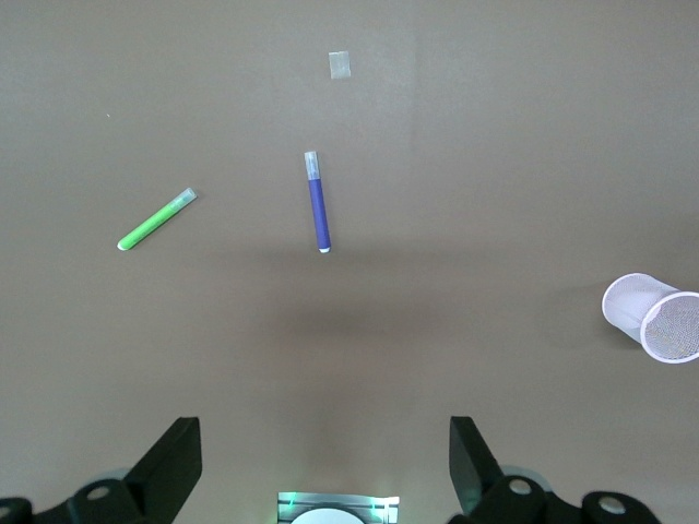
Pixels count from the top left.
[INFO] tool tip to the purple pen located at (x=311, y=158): 42.3 centimeters
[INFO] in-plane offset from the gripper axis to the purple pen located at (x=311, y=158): left 4.2 centimeters, up 16.5 centimeters
